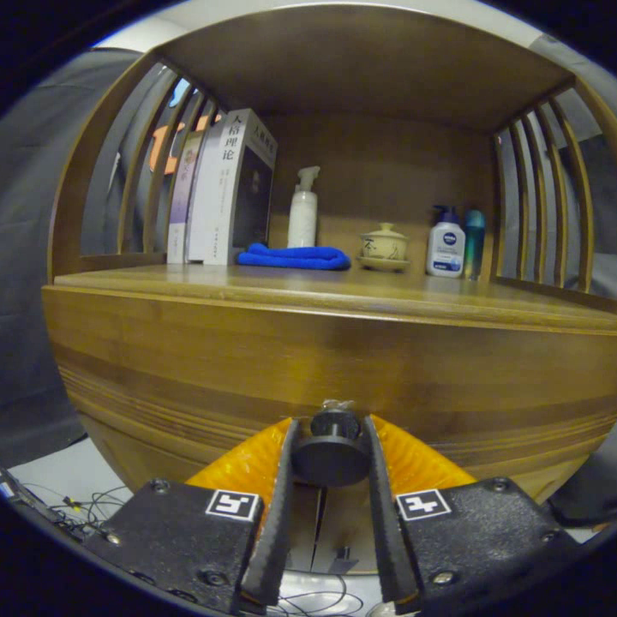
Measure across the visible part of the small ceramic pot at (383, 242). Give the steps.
Actual size ≈ 7.0 cm
Edges: (361, 239), (407, 242)
Apparent size = √((407 - 361)² + (242 - 239)²) = 46 px
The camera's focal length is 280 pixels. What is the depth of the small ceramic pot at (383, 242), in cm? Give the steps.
Distance = focal length · actual size / apparent size = 280 · 7.0 / 46 = 42.6 cm
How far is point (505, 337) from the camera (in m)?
0.124
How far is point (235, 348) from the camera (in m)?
0.133
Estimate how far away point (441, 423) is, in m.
0.136
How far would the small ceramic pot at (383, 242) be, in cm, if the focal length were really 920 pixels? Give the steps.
Distance = focal length · actual size / apparent size = 920 · 7.0 / 46 = 140.0 cm
